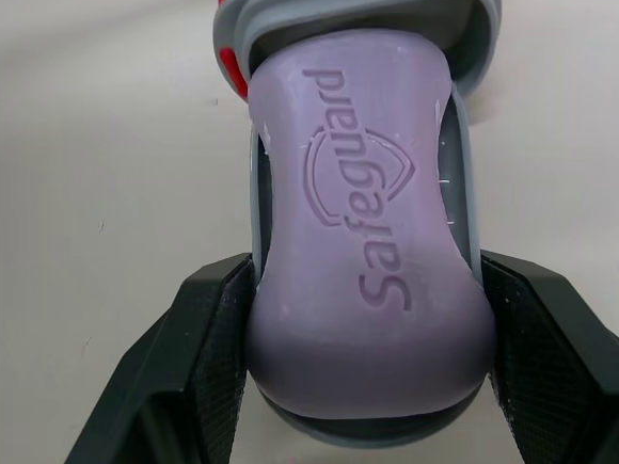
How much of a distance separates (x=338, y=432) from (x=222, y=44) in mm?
89

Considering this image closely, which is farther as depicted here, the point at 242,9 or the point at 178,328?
the point at 242,9

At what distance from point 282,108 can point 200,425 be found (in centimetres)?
6.1

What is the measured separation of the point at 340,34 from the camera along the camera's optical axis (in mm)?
89

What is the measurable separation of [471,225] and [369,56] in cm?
4.2

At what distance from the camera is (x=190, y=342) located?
64 millimetres

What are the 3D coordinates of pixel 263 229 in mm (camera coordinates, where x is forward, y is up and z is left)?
(93, 0, 10)

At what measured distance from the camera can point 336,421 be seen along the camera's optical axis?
0.080 metres

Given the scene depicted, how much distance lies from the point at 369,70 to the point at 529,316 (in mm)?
57

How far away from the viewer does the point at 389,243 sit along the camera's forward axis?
0.075 meters

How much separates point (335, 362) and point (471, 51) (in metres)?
0.081

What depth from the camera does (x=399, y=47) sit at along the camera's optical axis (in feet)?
0.291

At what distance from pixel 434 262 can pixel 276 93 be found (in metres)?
0.048

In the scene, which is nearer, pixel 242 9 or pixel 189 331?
pixel 189 331

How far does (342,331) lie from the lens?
0.072m

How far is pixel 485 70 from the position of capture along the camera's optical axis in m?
0.102

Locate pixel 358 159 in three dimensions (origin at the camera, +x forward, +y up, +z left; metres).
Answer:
(0.082, 0.014, -0.010)

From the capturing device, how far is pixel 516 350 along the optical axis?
72 millimetres

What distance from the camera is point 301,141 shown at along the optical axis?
8.5 centimetres

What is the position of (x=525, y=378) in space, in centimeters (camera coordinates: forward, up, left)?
(6.9, -2.5, -3.7)
